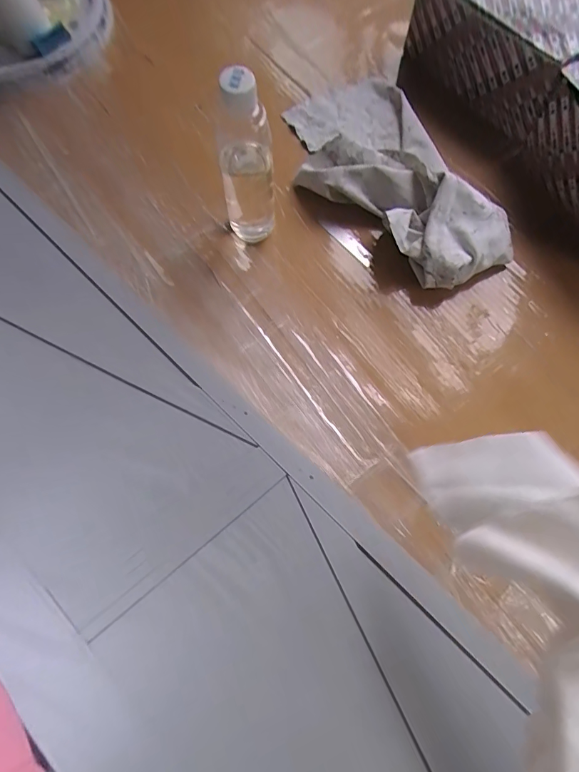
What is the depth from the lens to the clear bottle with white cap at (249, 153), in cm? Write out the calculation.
Opposite edges: (237, 64), (249, 243)
True size across the line of sight: about 18.8 cm
Size in the image = sqrt((249 - 237)^2 + (243 - 64)^2) = 179 px
Focal length: about 420 px
Depth = focal length * true size / size in the image = 420 * 18.8 / 179 = 44.1 cm
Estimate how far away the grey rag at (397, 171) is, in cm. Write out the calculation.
Opposite edges: (313, 96), (470, 279)
True size across the line of sight: about 30.1 cm
Size in the image = sqrt((470 - 313)^2 + (279 - 96)^2) = 241 px
Depth = focal length * true size / size in the image = 420 * 30.1 / 241 = 52.5 cm
